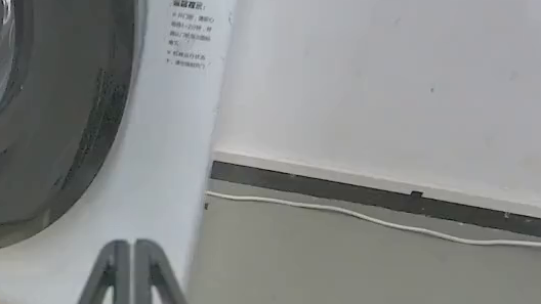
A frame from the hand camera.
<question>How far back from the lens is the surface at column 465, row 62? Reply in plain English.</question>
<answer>About 36.6 in.</answer>
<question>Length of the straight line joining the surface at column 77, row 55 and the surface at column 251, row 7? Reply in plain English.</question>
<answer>Roughly 23.0 in in a straight line.</answer>
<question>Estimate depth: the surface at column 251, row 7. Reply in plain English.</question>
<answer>It's about 34.6 in away.</answer>
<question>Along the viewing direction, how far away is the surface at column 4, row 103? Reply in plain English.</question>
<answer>About 14.1 in.</answer>
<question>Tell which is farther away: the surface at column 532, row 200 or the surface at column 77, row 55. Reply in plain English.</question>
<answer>The surface at column 532, row 200 is more distant.</answer>
